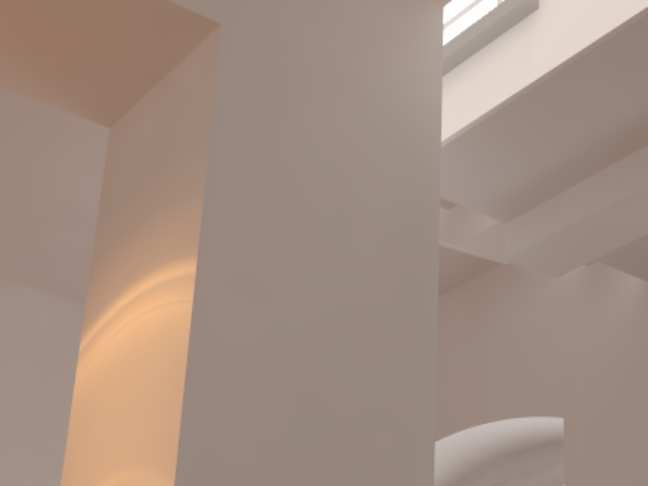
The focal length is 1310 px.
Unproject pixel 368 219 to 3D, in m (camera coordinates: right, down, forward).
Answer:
(0.12, -0.06, 3.42)

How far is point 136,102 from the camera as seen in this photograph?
12.2 feet

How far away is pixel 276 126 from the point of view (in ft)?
11.0

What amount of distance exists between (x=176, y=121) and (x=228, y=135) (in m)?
0.23

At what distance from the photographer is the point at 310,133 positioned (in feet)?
11.2

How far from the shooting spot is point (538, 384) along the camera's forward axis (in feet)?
16.1

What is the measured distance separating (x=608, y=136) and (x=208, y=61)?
46.1 inches

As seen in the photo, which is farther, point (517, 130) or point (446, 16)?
point (446, 16)

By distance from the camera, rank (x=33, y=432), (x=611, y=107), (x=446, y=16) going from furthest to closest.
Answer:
(x=446, y=16)
(x=33, y=432)
(x=611, y=107)

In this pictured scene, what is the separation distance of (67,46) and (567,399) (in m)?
2.24

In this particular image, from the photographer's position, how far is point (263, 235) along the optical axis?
321cm

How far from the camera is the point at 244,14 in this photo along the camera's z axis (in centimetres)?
343

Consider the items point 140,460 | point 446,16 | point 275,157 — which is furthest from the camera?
point 446,16

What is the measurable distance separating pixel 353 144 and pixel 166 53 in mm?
532

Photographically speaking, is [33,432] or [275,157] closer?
[275,157]

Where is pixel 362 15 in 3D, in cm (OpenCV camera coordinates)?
(11, -62, 368)

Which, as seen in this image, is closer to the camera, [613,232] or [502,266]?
[613,232]

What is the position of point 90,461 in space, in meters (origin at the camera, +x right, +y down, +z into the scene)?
(-0.56, 0.53, 3.25)

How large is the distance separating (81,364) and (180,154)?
24.3 inches

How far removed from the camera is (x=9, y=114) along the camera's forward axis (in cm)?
458

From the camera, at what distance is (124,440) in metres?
3.12

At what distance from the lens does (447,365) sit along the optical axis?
17.8ft

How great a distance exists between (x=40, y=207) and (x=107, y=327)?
1843mm
